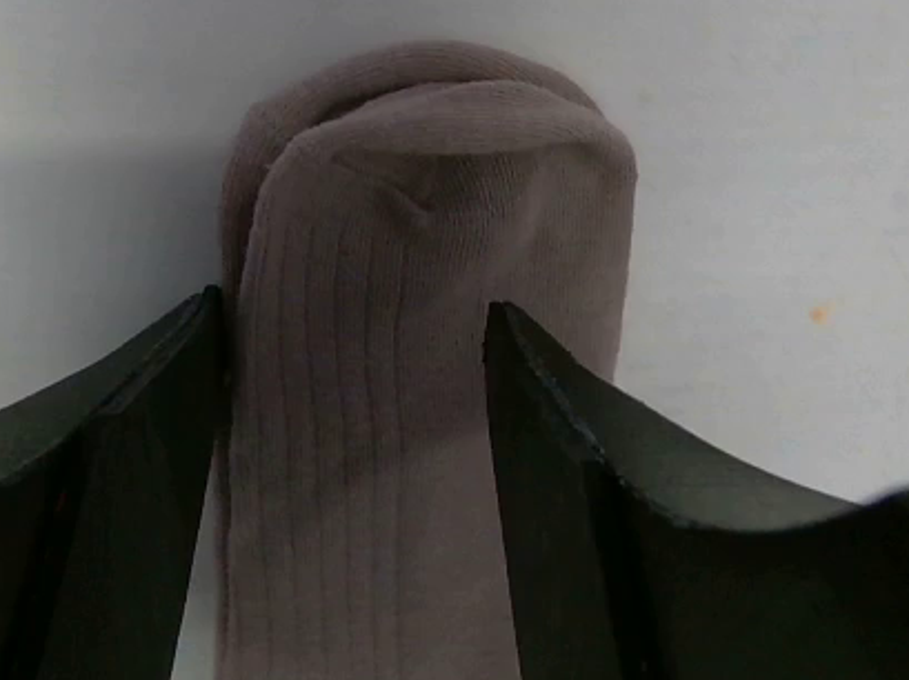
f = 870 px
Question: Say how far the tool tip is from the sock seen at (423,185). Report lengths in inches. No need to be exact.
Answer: approx 1 inch

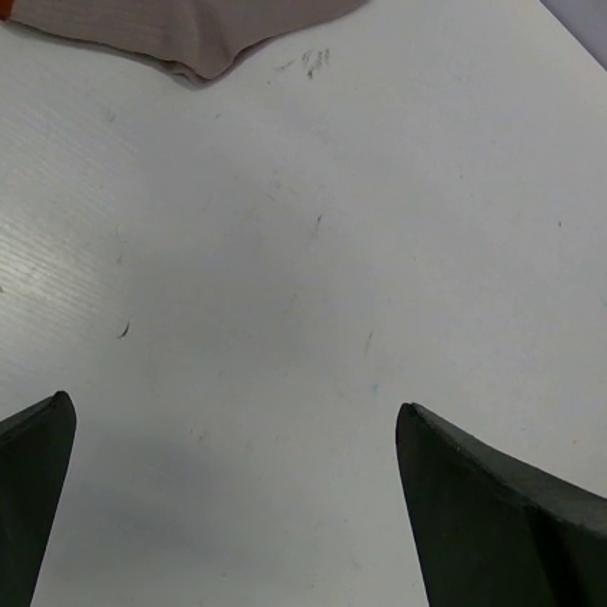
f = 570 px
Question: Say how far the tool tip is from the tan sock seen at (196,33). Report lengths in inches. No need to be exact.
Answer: approx 11 inches

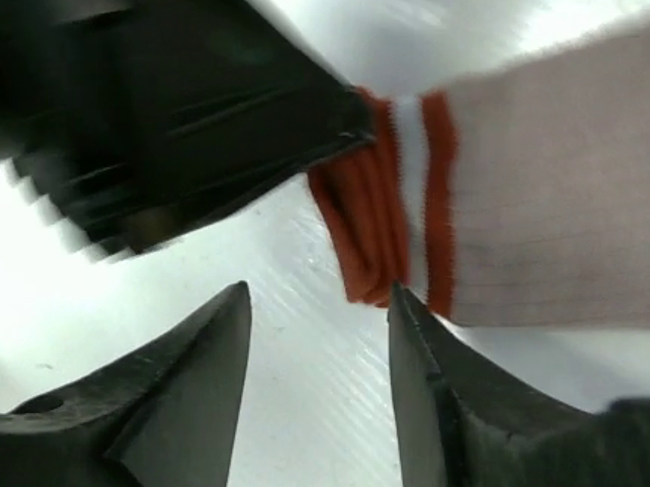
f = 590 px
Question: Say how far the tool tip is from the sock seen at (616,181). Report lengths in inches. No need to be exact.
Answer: approx 4 inches

